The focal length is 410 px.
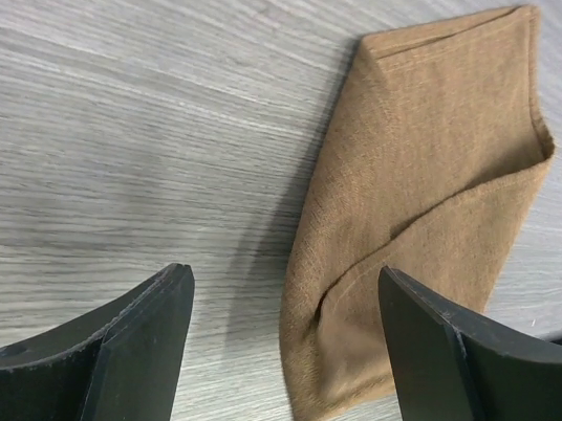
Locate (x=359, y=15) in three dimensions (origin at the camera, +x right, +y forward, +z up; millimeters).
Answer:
(42, 224, 105)

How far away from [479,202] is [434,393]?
0.26m

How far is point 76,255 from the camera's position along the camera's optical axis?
157 millimetres

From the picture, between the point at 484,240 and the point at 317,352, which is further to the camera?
the point at 484,240

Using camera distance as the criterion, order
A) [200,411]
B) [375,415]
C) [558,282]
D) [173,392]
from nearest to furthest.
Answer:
[173,392] < [200,411] < [375,415] < [558,282]

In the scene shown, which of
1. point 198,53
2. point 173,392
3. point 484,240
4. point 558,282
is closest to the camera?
point 173,392

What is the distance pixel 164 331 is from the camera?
0.382 feet

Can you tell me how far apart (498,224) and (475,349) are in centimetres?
29.2

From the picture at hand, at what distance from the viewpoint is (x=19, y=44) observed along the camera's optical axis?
0.456 ft

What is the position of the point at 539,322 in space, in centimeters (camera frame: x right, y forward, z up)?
(28.9, 44.1, -12.5)

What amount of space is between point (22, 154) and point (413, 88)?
0.702 ft

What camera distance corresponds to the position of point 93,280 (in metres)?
0.16

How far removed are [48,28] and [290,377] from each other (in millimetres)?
177

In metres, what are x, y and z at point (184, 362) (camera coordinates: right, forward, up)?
(-0.045, 0.190, -0.071)

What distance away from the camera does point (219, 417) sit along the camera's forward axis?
20.5 cm

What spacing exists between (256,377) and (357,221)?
102 millimetres

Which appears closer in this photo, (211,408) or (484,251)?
(211,408)

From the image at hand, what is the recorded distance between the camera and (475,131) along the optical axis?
1.006 feet

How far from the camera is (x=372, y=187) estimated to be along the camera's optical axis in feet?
0.79

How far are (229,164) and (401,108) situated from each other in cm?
12.3

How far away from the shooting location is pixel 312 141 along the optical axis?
0.22 metres

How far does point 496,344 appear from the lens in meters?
0.08

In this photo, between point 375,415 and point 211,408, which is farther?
point 375,415
